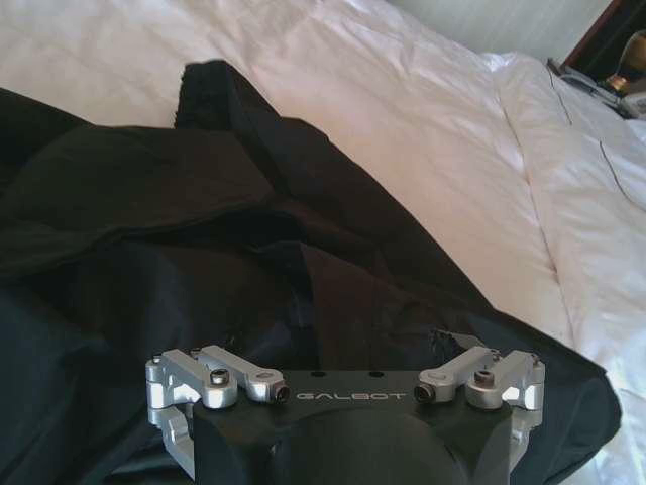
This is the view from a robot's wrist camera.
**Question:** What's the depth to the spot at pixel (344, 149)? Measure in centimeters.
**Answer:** 57.0

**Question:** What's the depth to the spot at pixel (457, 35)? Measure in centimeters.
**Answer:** 304.5

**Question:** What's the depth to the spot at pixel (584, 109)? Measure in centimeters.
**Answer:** 114.6

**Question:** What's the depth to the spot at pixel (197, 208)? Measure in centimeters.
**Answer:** 29.2

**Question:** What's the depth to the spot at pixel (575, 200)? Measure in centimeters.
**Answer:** 65.9

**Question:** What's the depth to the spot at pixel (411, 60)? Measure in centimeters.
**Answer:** 103.2

